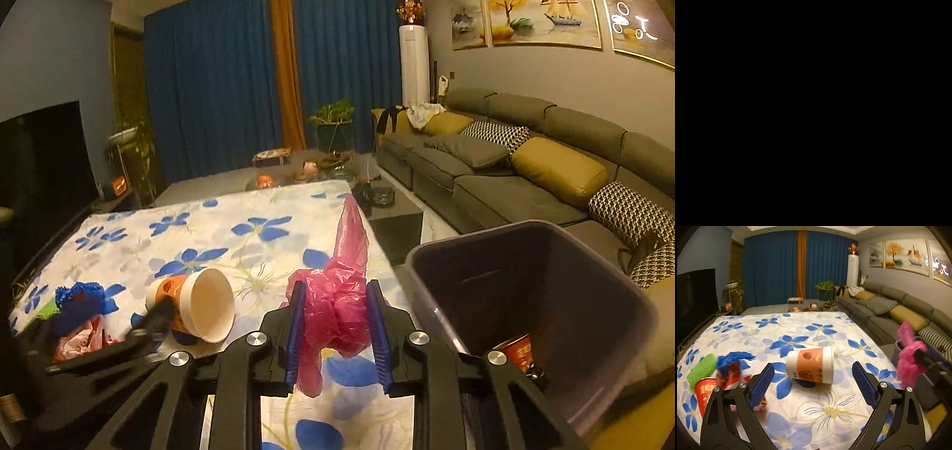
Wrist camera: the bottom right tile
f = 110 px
Q1. Which is closest to the camera between the floral tablecloth at pixel (780, 333) and the orange-and-white paper cup at pixel (811, 365)? Tell me briefly.
A1. The orange-and-white paper cup, by the look of it.

Q2. Depth check: is the crumpled red-white wrapper at pixel (732, 375) in front of pixel (791, 280) from the camera's point of view?
A2. yes

Q3. Which is closer to the camera if you compare pixel (751, 275) and pixel (888, 262)? Tell me briefly.
A3. The closer one is pixel (888, 262).

Q4. Say how much deeper pixel (791, 288) sits than pixel (831, 411). Tell me briefly.
A4. Estimated 8.9 feet.

Q5. Please tell me the depth of pixel (877, 330) as seen from the camera. Tell me briefly.
A5. I'd say 3.9 feet.

